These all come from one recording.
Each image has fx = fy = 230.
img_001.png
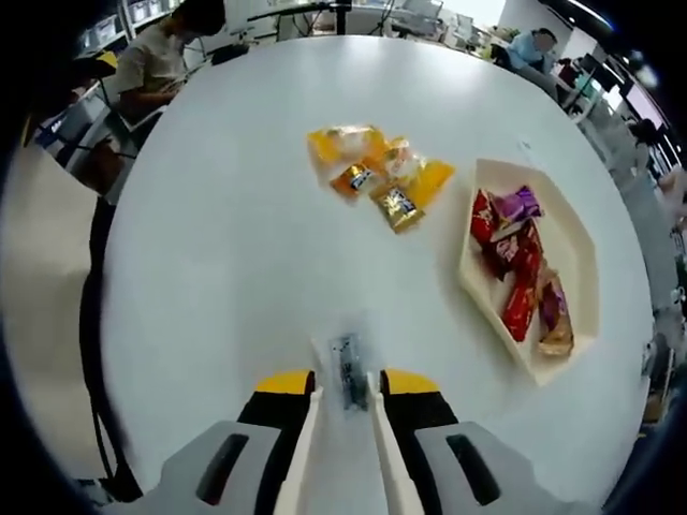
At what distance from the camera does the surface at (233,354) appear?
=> ~13.6 cm.
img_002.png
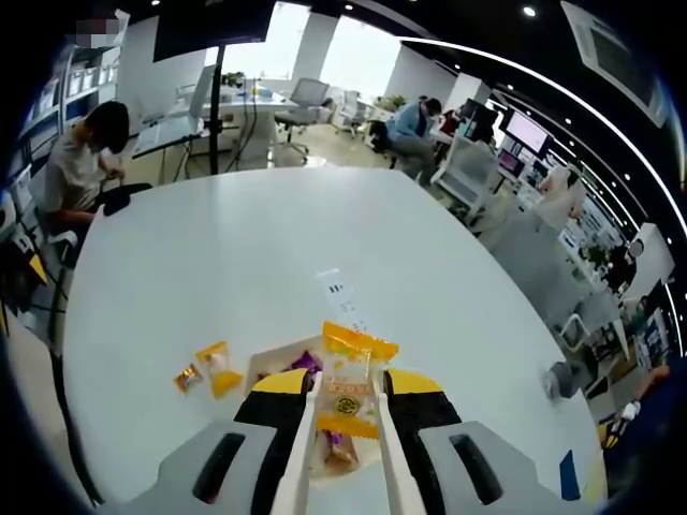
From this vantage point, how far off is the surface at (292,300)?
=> ~37.1 cm.
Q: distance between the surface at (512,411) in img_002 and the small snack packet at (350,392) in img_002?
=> ~45.6 cm.
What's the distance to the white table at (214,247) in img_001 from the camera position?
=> ~16.1 cm.
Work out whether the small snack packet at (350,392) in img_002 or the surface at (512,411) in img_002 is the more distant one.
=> The surface at (512,411) in img_002.
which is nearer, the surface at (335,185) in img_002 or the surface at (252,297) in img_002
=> The surface at (252,297) in img_002.
